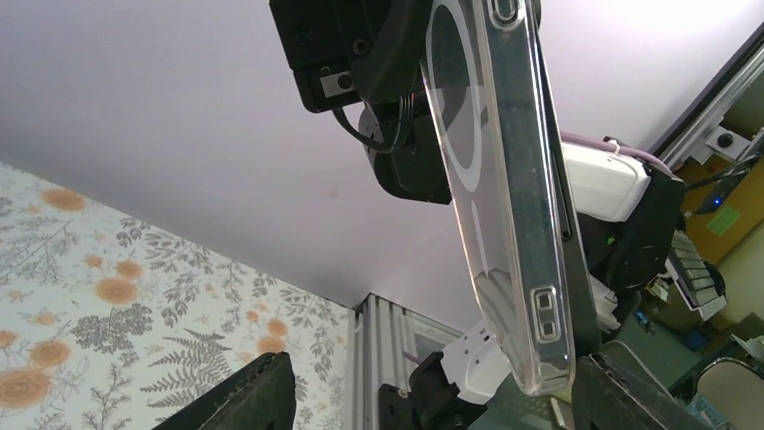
gripper-frame offset to the case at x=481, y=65?
A: 0.9 cm to the right, 6.3 cm up, 2.2 cm forward B: 0.9 cm to the right, 6.3 cm down, 2.2 cm forward
A
